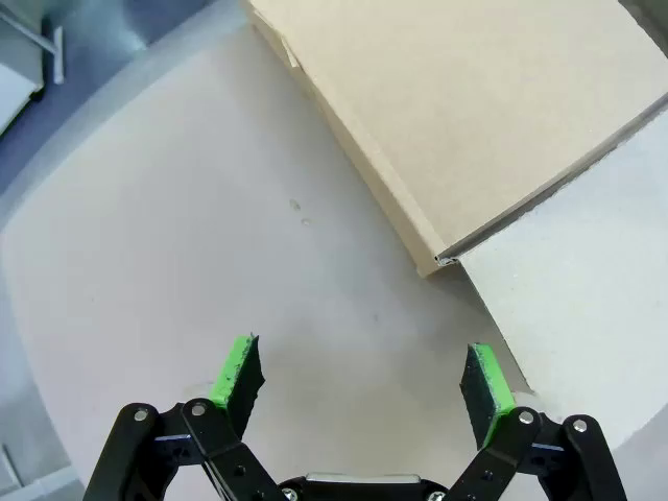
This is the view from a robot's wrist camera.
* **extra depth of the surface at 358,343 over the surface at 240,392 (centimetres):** 12
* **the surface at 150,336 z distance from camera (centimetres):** 26
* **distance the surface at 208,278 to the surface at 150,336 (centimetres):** 7
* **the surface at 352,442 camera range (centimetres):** 24
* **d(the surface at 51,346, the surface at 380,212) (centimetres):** 32
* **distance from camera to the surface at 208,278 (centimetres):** 26
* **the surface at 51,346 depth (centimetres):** 28
